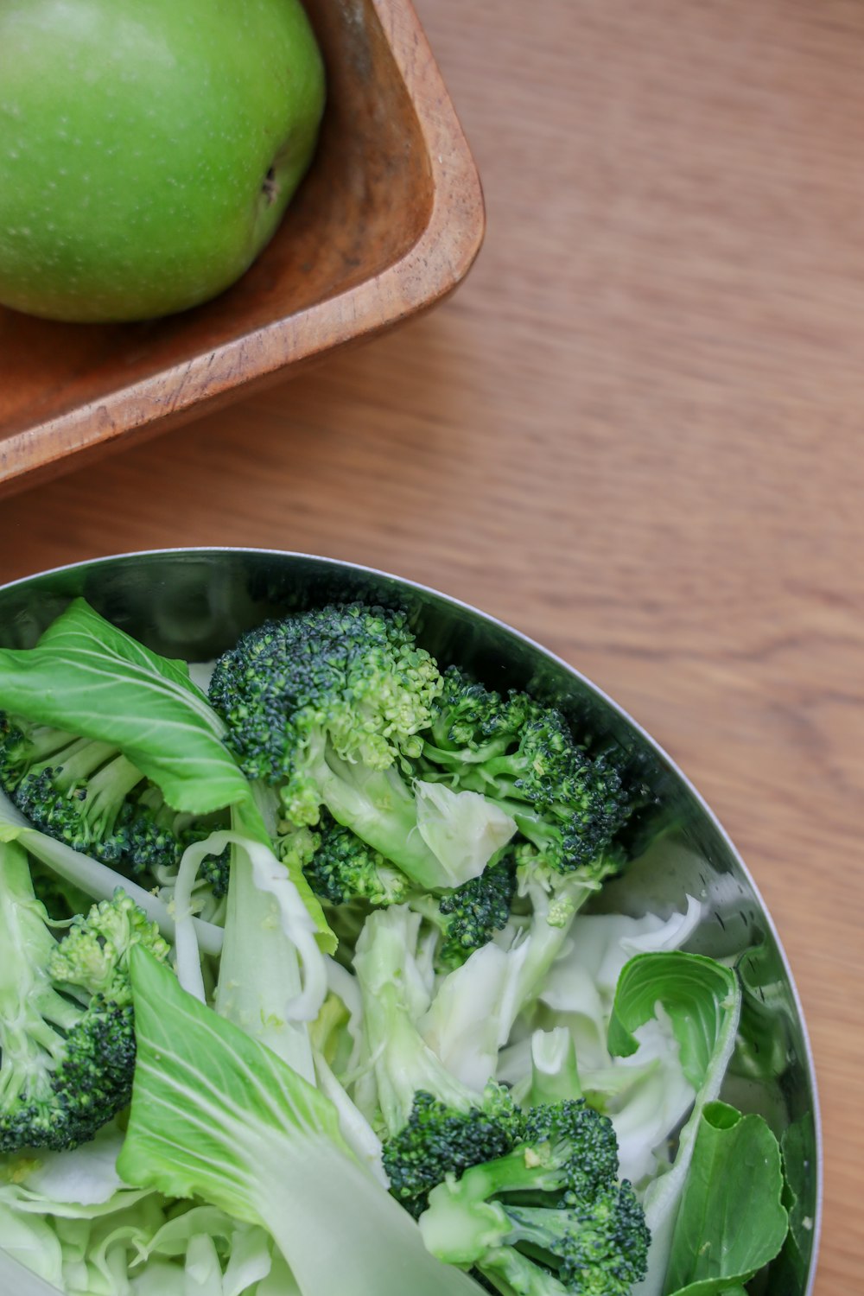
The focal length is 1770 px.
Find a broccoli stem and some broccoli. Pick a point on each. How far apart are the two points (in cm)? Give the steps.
Broccoli stem: pixel (380, 816), depth ≈ 38.3 cm
Broccoli: pixel (352, 738), depth ≈ 37.7 cm
Difference across the image ≈ 1.8 cm
Depth difference = 38.3 - 37.7 = 0.6 cm
Total distance = √(difference across the image² + depth difference²) = √(1.8² + 0.6²) = 1.9 cm
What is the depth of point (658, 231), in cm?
43.3
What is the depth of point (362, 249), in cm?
41.9
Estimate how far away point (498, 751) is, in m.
0.392
